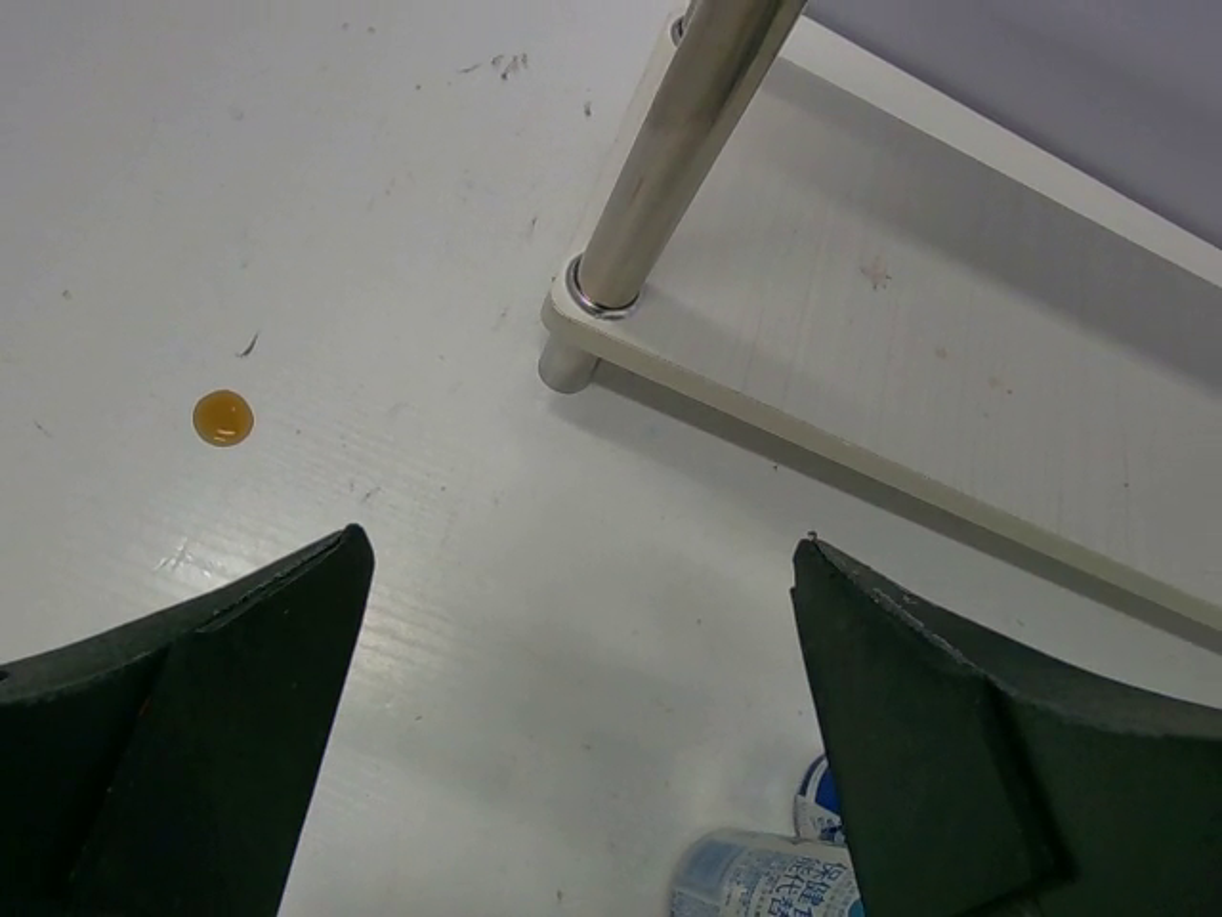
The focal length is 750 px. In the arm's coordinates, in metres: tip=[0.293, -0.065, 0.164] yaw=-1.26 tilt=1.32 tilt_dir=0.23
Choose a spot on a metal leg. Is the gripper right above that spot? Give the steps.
Metal leg: pixel (732, 42)
Going straight down, the gripper lands at: (465, 668)
Error right in the image ≈ 0.026 m
Error up in the image ≈ 0.124 m
Image right, in the arm's axes = (cos(yaw), sin(yaw)) = (cos(-1.26), sin(-1.26)) = (0.306, -0.952)
Image up, in the arm's axes = (-sin(yaw), cos(yaw)) = (0.952, 0.306)
Move = error right · image right + error up · image up = 0.026 · (0.306, -0.952) + 0.124 · (0.952, 0.306) = (0.126, 0.013) m
New position = tip + move = (0.293, -0.065) + (0.126, 0.013) = (0.419, -0.052) m
Distance to move = √(0.126² + 0.013²) = 0.127 m
Lined up (within 0.02 m)? 0.127 ≥ 0.02, so no
